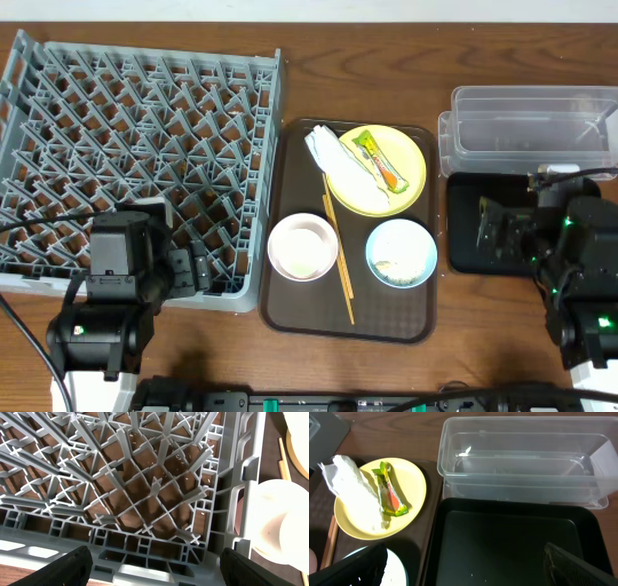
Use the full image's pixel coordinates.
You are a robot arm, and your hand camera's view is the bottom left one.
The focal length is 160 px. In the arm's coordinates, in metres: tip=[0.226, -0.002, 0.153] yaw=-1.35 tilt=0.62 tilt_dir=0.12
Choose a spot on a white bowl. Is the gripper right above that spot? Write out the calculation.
White bowl: pixel (280, 528)
Going straight down, the gripper lands at: (148, 536)
Gap right in the picture ~ 0.153 m
Gap up in the picture ~ 0.014 m
Picture right, in the arm's axes = (cos(yaw), sin(yaw)) = (cos(-1.35), sin(-1.35)) = (0.219, -0.976)
Picture up, in the arm's axes = (-sin(yaw), cos(yaw)) = (0.976, 0.219)
Move = gap right * picture right + gap up * picture up = 0.153 * (0.219, -0.976) + 0.014 * (0.976, 0.219) = (0.047, -0.146) m
Goal = tip + move = (0.226, -0.002) + (0.047, -0.146) = (0.273, -0.148) m
Length of the move = sqrt(0.047**2 + (-0.146)**2) = 0.153 m
Lined up (within 0.02 m)? 0.153 >= 0.02, so no
